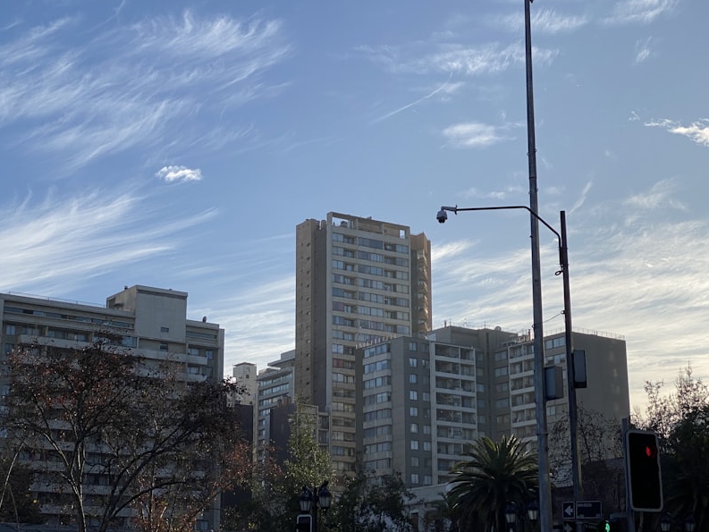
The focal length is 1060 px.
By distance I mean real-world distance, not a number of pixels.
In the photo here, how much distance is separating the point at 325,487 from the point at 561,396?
15.0 metres

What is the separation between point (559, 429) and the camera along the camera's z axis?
67.8 meters

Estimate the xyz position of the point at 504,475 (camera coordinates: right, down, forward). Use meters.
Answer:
(8.50, 11.84, 60.03)

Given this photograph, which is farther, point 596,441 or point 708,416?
point 596,441

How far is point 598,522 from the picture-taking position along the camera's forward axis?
18.0m

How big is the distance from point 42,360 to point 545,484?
23.7 m

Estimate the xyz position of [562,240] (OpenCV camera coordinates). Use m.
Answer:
(4.48, -0.56, 22.79)

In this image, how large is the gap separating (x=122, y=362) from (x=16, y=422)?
14.0 feet

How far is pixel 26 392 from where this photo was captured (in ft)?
119

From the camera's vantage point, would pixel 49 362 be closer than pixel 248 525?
Yes

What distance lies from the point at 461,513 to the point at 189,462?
22.9 meters

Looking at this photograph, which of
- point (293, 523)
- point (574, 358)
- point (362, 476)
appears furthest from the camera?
point (362, 476)

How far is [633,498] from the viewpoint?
39.9 feet

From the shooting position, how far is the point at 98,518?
150 feet

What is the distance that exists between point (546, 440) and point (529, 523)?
42.9m

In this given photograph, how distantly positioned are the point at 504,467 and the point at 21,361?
32102 millimetres

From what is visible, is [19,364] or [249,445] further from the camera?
[249,445]

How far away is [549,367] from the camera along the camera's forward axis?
19395 millimetres

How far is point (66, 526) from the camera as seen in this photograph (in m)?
65.8

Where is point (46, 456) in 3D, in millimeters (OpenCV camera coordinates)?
(-11701, 7224, 40072)

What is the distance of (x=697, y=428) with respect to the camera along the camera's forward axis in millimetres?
49408

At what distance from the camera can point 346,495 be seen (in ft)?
222

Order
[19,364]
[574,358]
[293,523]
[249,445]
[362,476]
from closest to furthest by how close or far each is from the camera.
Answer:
[574,358] → [19,364] → [249,445] → [293,523] → [362,476]
